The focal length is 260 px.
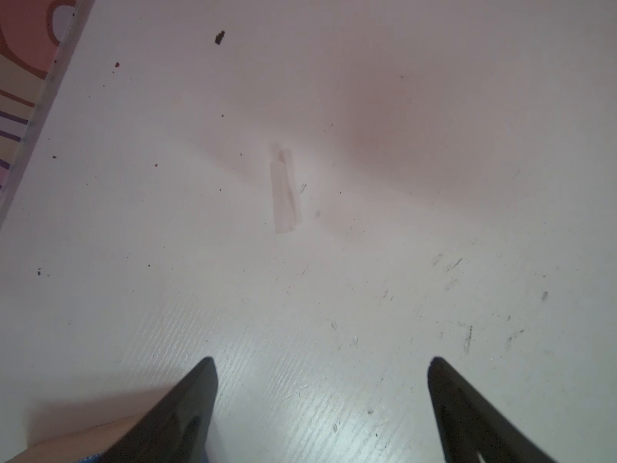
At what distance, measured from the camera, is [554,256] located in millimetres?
152

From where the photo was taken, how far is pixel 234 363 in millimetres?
176

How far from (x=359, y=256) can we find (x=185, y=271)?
0.114 m

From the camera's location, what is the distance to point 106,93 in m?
0.171

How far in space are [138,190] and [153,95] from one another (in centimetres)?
5.7

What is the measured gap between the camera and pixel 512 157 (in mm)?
151

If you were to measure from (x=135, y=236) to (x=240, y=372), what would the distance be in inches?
4.29

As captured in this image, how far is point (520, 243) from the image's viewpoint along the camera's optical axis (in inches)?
6.06

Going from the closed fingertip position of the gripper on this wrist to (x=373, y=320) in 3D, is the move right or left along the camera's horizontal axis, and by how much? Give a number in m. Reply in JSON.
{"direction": "right", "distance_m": 0.037}

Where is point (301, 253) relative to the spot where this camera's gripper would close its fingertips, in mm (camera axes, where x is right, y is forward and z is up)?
(-9, 71, 36)

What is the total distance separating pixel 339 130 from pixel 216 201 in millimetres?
89

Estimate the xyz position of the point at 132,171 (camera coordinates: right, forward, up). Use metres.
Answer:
(-0.114, 0.173, 0.037)

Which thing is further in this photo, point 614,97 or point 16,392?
point 16,392

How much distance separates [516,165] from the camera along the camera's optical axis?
151 millimetres

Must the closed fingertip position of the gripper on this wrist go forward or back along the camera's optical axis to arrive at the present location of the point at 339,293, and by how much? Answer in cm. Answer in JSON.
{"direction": "forward", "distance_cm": 7.0}

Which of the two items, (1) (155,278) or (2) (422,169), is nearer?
(2) (422,169)

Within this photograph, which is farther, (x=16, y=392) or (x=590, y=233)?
(x=16, y=392)

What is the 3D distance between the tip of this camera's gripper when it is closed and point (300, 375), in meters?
0.087

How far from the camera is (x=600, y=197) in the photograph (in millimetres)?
148

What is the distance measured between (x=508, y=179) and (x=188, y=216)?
0.662 ft

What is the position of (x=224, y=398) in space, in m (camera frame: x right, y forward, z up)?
(-0.056, 0.178, -0.105)

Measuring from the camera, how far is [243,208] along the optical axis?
16.8 cm

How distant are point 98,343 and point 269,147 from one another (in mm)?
170

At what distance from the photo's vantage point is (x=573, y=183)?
5.85 inches

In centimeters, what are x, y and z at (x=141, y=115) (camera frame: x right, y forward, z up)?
(-10.6, 17.0, 7.0)
